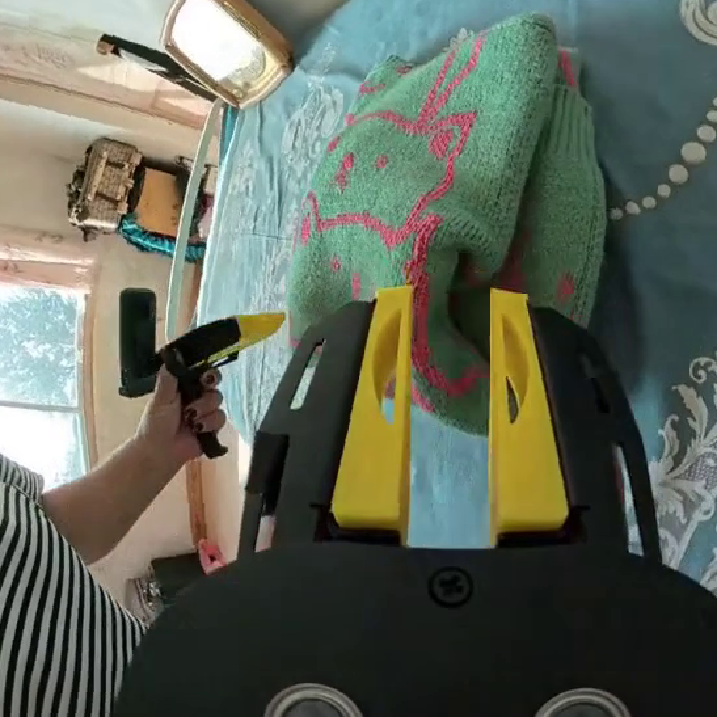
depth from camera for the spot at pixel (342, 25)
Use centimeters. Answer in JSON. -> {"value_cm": 51.3}
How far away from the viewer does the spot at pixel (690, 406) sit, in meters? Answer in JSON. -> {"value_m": 0.159}
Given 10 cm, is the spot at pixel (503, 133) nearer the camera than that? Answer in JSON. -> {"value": false}
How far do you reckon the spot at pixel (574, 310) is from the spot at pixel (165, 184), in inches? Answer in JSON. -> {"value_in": 100.6}
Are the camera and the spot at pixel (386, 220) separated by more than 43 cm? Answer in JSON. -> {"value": false}
